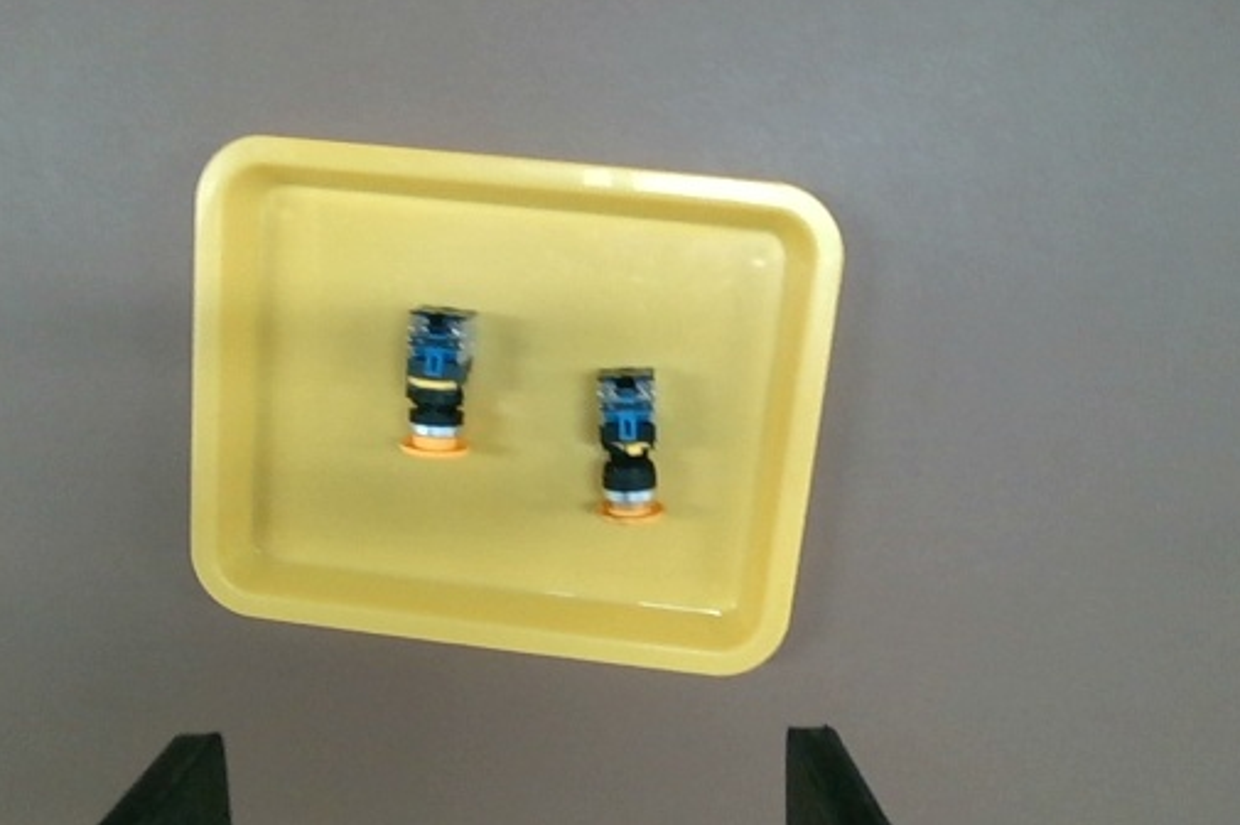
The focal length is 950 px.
The physical width of the tray comes out to 0.330 m.
The tray is at a depth of 0.509 m.
